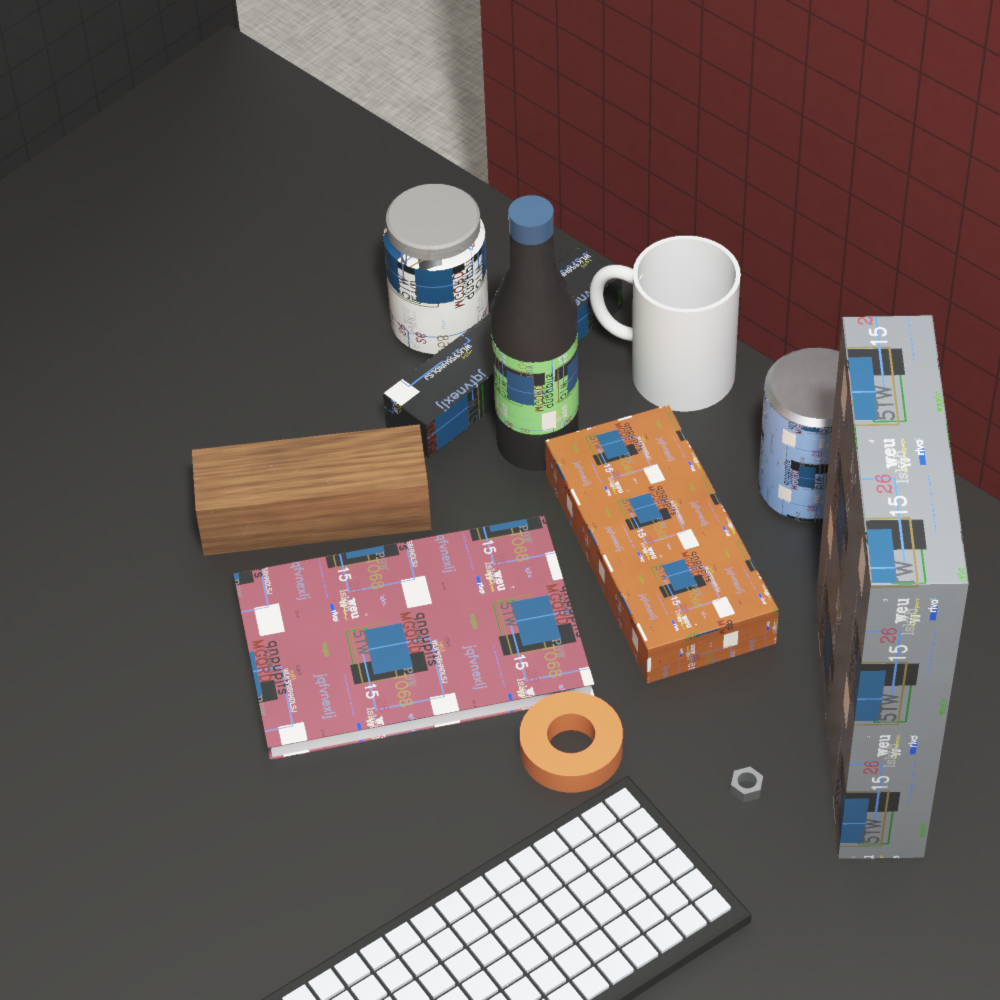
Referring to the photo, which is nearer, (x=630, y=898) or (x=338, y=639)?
(x=630, y=898)

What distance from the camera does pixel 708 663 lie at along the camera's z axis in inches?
73.11

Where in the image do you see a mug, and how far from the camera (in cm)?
(674,339), 195.0 cm

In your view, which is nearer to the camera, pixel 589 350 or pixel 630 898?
pixel 630 898

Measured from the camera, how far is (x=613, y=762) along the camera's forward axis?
179.3cm

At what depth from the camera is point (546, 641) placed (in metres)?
1.858

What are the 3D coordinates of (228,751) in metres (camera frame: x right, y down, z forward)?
(-0.181, 0.168, 1.825)

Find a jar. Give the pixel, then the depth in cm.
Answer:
(435, 266), 197.6 cm

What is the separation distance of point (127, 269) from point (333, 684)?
1.472ft

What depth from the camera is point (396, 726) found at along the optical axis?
1.824 meters

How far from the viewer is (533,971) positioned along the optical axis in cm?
169.5

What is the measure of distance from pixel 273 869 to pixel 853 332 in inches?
19.96

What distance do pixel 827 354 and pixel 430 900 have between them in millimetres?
474

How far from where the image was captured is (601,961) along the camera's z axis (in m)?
1.698

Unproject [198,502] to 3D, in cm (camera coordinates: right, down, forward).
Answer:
(-21.0, 0.2, 190.1)

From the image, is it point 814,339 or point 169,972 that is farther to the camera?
point 814,339

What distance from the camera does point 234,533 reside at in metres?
1.919

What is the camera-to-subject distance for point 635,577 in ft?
6.099

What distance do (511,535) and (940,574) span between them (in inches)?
17.65
